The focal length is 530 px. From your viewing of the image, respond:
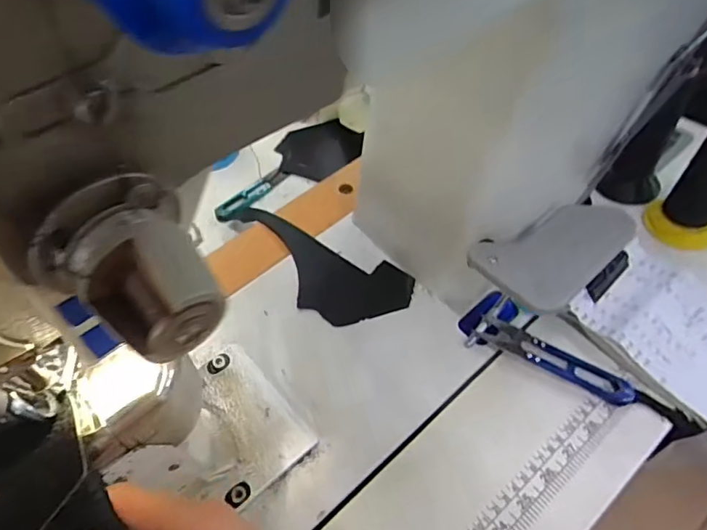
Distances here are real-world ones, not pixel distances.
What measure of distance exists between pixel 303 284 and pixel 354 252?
5.8 cm

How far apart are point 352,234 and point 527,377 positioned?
0.632 ft

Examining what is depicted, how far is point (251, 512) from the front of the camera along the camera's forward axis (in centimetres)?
35.7

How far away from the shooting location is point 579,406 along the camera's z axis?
16.31 inches

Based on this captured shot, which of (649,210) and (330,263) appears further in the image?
(649,210)

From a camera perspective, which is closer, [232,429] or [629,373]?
[232,429]

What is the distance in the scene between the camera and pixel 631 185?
0.565m

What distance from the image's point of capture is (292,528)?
35.4 centimetres

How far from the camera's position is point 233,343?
0.422 metres

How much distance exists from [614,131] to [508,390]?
0.203 metres

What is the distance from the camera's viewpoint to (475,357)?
437mm

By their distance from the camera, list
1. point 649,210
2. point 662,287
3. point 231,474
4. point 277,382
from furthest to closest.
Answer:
point 649,210 > point 662,287 > point 277,382 > point 231,474

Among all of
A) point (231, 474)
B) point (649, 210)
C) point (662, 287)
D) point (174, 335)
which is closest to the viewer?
point (174, 335)

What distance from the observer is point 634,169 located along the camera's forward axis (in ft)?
1.804

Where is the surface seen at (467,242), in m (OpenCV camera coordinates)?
(0.081, -0.016, 0.386)

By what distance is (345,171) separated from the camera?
526 mm

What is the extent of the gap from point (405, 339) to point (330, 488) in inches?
5.25

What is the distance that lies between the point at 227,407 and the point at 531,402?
22.8 centimetres

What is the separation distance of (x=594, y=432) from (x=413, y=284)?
178 millimetres

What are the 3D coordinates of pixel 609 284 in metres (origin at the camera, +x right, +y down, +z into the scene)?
(0.214, 0.016, 0.460)

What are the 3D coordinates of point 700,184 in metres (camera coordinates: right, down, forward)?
(0.329, -0.077, 0.527)

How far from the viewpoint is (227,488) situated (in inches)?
13.93

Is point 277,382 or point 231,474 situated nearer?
point 231,474
